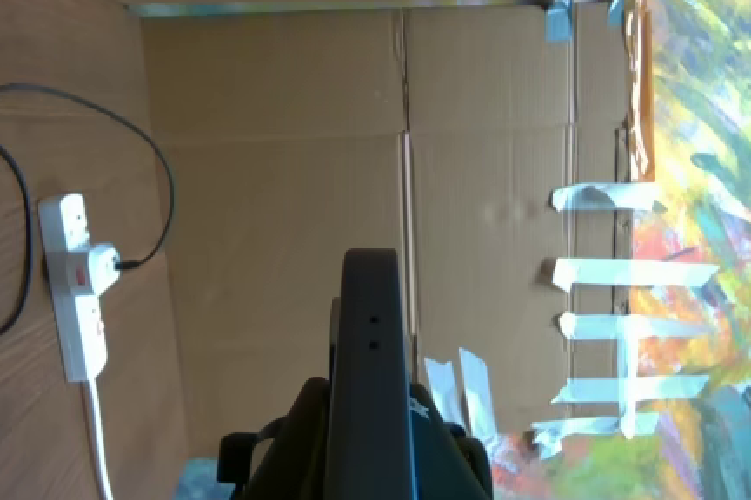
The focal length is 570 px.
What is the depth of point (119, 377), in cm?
75.7
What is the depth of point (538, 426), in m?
1.107
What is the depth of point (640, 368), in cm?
110.1
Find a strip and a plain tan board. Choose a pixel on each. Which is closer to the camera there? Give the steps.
Strip: pixel (635, 273), depth ≈ 106.5 cm
Plain tan board: pixel (287, 75), depth ≈ 95.9 cm
Comparison: 95.9 < 106.5
Answer: plain tan board
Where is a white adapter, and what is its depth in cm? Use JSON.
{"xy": [82, 264], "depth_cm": 57.9}
